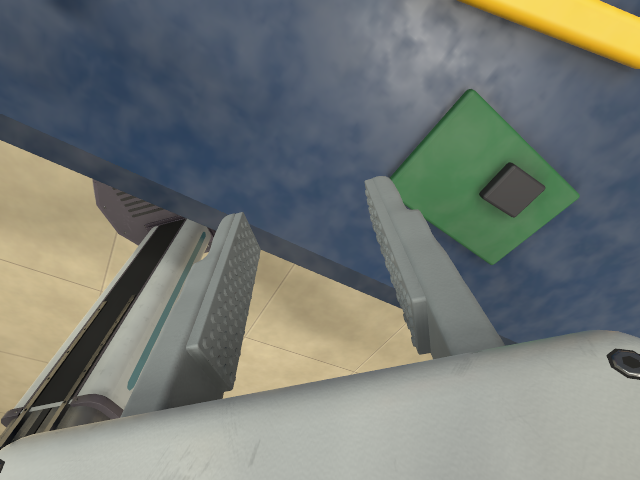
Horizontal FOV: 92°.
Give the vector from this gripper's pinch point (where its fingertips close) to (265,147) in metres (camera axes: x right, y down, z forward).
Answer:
(-0.058, -0.092, 0.211)

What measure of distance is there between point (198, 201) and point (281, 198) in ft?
0.346

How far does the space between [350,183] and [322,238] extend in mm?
90

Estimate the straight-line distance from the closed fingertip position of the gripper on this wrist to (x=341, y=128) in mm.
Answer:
232

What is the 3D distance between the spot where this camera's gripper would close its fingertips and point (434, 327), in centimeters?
8.9

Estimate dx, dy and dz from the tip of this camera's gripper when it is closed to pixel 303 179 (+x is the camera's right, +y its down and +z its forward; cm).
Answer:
(-1.5, -5.9, 23.5)

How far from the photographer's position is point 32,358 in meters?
1.899

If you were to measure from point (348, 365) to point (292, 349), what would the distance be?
1.358ft

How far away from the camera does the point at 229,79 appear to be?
1.034 feet

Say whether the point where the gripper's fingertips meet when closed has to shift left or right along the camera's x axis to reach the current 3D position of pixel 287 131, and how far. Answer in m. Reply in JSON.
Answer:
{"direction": "left", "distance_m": 0.031}

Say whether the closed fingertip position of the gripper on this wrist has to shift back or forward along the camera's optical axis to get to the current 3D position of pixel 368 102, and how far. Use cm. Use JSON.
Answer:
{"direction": "forward", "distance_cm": 18.8}

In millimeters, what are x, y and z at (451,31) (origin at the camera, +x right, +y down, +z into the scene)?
(128, -203, 299)

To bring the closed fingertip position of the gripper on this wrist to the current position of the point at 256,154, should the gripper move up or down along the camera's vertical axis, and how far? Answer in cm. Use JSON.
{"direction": "up", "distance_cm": 8.5}

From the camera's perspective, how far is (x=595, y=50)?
299mm

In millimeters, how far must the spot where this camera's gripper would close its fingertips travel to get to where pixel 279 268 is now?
1446

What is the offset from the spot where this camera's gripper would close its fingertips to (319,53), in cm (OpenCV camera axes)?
(0.5, -17.0, 16.0)

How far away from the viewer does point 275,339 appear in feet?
6.186

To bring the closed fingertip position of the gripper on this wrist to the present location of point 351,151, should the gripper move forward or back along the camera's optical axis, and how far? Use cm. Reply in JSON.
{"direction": "forward", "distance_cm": 21.7}

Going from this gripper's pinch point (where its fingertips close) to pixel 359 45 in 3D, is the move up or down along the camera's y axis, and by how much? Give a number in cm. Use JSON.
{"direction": "up", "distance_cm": 17.6}

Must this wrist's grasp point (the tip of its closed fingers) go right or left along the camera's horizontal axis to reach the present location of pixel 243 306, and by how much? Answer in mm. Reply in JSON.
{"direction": "left", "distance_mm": 22}
